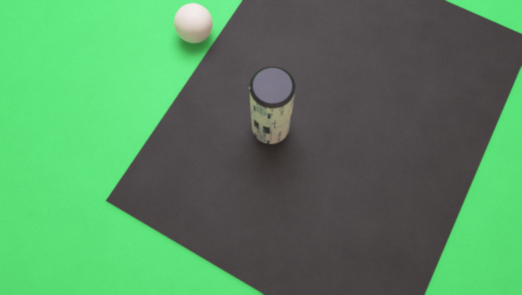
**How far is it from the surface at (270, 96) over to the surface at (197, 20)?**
~20.6 cm.

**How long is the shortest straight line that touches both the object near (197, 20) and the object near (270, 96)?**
~13.8 cm.

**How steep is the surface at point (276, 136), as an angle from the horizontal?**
~90 deg.

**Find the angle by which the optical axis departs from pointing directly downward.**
~18 deg.

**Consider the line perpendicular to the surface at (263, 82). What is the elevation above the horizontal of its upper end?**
~90 deg.

